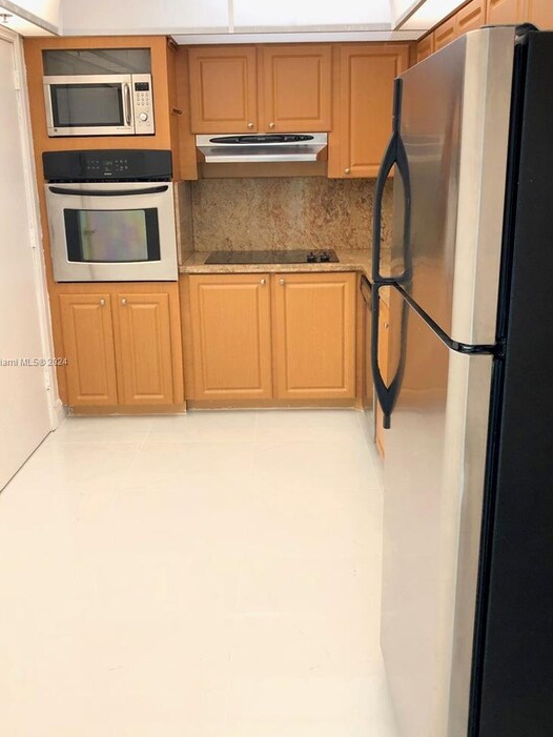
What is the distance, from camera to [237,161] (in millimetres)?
4241

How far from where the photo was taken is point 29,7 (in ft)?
11.1

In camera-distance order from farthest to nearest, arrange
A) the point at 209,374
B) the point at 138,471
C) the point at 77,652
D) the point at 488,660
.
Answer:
the point at 209,374, the point at 138,471, the point at 77,652, the point at 488,660

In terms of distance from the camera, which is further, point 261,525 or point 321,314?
point 321,314

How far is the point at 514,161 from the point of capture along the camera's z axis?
118cm

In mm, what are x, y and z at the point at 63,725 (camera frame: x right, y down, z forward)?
(-591, 992, 2034)

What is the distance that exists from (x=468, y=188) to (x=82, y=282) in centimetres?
328

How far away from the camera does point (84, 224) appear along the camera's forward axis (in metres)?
4.07

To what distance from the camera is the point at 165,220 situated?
160 inches

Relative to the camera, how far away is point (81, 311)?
420 cm

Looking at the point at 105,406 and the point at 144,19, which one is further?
the point at 105,406

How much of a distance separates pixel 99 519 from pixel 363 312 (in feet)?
6.15

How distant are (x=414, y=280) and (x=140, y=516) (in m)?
2.03

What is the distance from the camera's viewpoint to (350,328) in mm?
4281

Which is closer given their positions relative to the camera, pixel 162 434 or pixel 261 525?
pixel 261 525

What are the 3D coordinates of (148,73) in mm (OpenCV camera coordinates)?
(-681, -1574, 3878)

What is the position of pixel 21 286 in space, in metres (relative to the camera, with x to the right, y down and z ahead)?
(-1.33, -0.43, 3.80)

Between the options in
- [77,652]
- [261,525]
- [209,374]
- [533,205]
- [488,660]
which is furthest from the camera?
[209,374]

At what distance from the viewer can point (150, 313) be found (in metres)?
4.22

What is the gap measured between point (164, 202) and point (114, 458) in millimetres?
1430

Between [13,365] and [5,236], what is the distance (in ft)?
2.10

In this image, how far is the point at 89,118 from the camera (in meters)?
3.96

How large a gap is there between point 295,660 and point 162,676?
410 millimetres
